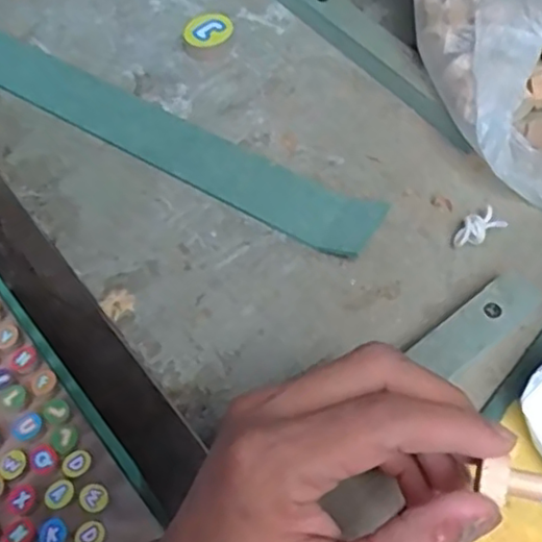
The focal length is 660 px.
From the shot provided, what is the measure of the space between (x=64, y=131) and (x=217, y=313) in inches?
5.64

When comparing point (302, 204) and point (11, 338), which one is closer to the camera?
point (302, 204)

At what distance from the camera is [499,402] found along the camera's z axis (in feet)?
0.934

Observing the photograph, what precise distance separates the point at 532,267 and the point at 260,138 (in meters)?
0.158

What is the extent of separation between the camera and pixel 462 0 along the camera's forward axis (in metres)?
0.338

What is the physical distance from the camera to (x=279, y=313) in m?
0.310

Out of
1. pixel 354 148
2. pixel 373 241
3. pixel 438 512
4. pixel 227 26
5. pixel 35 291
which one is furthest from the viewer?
pixel 35 291

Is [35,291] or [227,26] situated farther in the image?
[35,291]

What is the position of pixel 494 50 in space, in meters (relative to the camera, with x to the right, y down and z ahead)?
(0.113, -0.111, 0.334)

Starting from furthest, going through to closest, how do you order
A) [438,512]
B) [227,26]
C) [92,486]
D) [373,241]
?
[92,486] → [227,26] → [373,241] → [438,512]

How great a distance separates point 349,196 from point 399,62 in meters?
0.093

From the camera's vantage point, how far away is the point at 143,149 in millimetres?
366

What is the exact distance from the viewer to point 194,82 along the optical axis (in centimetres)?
38.8

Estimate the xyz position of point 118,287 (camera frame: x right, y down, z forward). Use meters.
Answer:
(-0.074, 0.008, 0.318)

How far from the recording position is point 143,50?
1.324 ft

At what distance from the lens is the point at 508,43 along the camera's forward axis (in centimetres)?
33.5

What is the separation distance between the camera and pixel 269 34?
15.97 inches

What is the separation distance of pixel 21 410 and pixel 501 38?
0.634 meters

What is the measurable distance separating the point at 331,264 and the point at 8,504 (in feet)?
1.770

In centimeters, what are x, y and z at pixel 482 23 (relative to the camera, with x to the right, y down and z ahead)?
(10.7, -12.5, 33.4)

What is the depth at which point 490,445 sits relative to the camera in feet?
0.658

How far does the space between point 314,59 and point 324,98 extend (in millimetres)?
33

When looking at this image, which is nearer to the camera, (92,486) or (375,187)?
(375,187)
